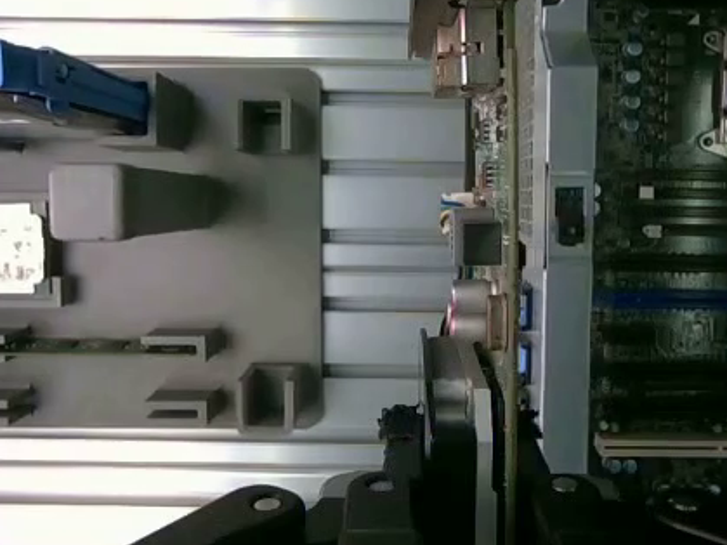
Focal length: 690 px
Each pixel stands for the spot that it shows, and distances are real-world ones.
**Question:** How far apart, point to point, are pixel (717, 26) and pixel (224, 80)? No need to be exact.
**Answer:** 28 centimetres

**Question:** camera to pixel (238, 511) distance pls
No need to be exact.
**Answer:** 10 centimetres

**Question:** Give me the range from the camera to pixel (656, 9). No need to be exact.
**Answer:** 35 centimetres

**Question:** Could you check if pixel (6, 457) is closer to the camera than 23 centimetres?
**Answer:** no

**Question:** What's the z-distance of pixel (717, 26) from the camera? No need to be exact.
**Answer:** 35 centimetres

